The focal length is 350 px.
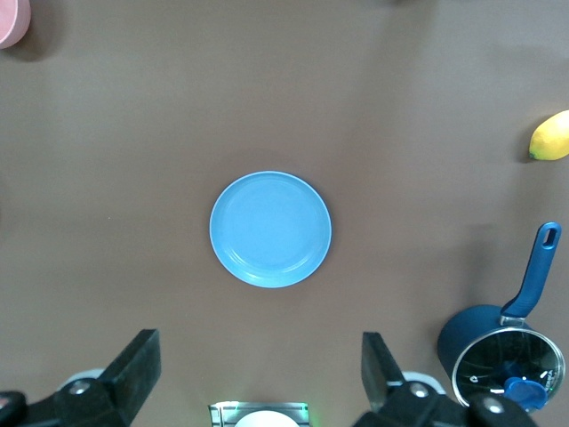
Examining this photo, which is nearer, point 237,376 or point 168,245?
point 168,245

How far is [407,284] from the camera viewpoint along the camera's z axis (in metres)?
0.598

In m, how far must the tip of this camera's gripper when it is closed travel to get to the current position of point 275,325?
0.487

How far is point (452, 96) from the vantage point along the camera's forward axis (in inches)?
20.39

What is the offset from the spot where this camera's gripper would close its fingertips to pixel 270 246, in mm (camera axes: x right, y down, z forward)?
(-16, -6, 421)

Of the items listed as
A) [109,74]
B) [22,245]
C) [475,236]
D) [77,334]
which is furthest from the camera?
[77,334]

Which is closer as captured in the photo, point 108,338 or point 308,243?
point 308,243

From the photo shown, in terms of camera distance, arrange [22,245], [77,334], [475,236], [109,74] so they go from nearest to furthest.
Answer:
1. [109,74]
2. [475,236]
3. [22,245]
4. [77,334]

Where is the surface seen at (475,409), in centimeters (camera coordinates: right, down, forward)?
(5.3, 5.4, 9.5)

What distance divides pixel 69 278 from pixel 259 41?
530mm

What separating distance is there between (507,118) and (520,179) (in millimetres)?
100

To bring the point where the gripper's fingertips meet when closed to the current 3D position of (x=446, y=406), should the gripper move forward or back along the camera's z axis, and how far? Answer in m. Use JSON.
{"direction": "back", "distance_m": 0.062}

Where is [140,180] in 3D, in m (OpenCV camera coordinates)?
(-0.243, -0.058, 0.572)

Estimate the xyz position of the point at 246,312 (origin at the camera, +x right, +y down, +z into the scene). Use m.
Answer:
(-0.073, 0.178, 0.626)

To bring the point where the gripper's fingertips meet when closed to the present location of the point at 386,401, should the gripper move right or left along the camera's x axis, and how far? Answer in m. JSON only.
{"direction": "right", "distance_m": 0.041}

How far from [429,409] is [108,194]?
1.968ft

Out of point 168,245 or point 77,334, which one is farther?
point 77,334

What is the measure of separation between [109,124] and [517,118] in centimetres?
64.0

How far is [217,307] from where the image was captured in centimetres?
62.6

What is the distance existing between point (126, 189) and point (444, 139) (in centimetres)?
52.3

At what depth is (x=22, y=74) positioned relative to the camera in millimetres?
537

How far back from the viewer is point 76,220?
1.951ft

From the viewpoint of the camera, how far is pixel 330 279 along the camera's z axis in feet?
1.975

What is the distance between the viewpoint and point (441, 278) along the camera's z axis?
1.946ft

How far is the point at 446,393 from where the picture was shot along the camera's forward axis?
0.651 m

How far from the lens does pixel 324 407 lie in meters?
0.673

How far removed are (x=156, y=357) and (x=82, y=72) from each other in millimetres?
545
